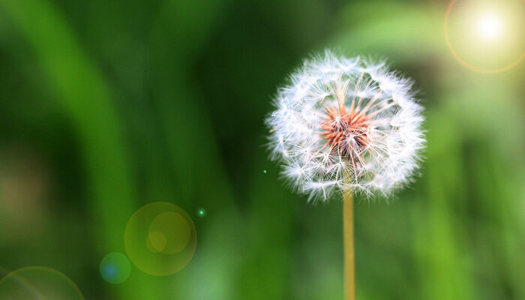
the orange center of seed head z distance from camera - 5.3 inches
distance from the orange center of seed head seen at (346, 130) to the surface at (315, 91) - 0.7 inches
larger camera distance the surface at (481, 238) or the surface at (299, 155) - the surface at (481, 238)
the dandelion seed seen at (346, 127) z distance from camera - 5.3 inches
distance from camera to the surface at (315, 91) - 5.8 inches
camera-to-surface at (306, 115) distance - 5.7 inches
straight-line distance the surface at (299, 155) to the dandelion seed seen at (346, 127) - 0.6 inches
